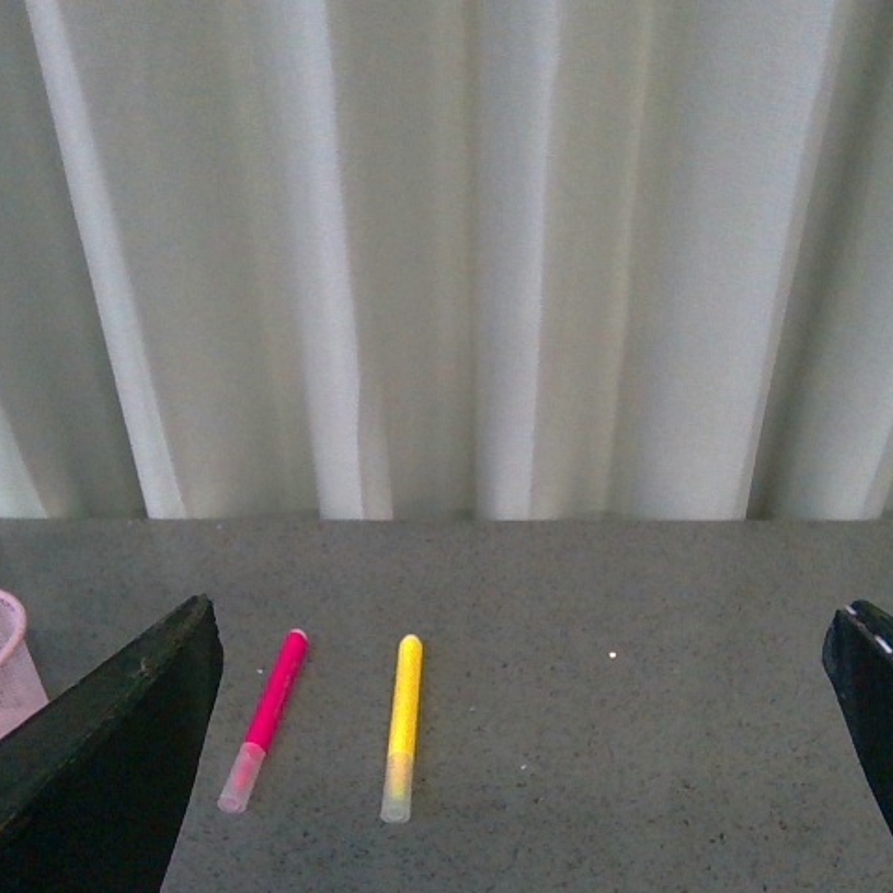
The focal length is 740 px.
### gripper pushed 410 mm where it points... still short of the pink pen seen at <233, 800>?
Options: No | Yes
No

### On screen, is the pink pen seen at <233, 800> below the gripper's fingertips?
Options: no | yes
yes

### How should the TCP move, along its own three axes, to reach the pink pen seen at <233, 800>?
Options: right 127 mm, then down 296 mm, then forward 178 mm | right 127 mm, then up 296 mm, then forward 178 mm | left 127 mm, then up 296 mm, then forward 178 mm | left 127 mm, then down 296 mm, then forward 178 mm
left 127 mm, then down 296 mm, then forward 178 mm

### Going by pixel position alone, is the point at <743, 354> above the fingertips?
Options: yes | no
yes

